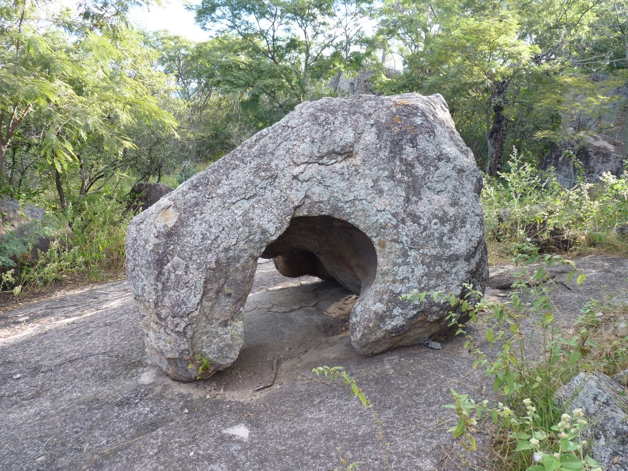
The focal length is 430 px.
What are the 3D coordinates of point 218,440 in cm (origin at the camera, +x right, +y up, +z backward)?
(-50, -107, -227)

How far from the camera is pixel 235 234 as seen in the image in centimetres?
265

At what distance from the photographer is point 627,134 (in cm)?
851

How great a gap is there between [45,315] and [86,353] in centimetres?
164

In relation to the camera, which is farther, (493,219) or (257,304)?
(493,219)

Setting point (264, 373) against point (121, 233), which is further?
point (121, 233)

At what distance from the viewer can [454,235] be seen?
2.84 m

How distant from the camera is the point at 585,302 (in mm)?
3408

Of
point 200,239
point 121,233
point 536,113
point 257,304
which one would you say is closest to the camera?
point 200,239

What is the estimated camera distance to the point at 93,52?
18.4ft

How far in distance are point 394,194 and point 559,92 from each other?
8.71 meters

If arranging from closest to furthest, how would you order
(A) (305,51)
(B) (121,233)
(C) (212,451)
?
(C) (212,451)
(B) (121,233)
(A) (305,51)

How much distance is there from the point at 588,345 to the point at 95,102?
6.16m

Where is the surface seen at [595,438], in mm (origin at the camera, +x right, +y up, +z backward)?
(1120, -808, -1723)

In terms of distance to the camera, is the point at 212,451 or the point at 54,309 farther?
the point at 54,309

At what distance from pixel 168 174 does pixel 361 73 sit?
12.4 metres

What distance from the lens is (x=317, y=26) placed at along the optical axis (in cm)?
1478

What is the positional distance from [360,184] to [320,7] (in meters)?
13.7

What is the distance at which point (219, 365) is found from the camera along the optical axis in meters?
2.78

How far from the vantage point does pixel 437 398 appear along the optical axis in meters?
2.38

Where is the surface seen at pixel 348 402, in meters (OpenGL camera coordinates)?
(0.20, -0.94, -2.46)

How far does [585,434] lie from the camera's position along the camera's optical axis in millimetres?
1752

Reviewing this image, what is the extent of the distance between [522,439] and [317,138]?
1989 millimetres
